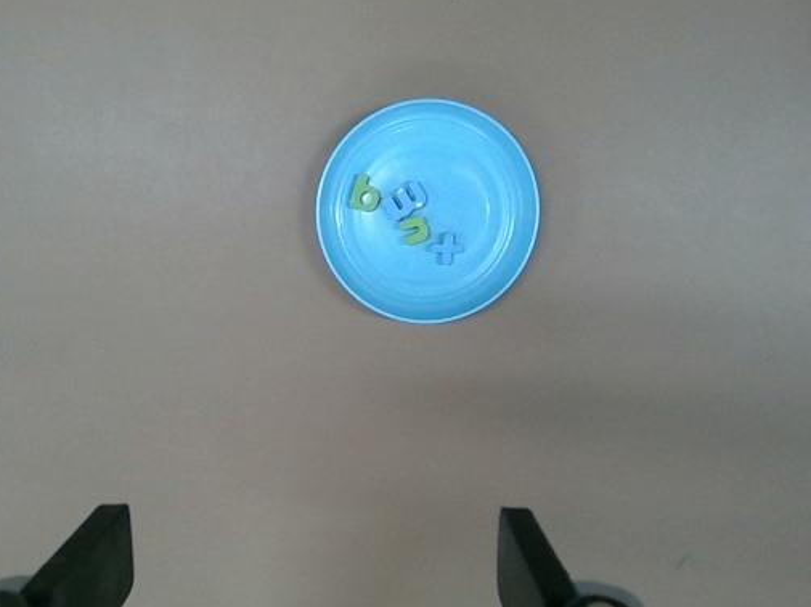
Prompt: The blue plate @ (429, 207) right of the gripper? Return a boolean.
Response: True

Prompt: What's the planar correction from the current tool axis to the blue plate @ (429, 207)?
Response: Right by 3.1in, then up by 4.6in

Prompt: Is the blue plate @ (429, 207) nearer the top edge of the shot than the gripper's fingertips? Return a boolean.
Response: True

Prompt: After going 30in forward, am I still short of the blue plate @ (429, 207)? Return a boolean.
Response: False

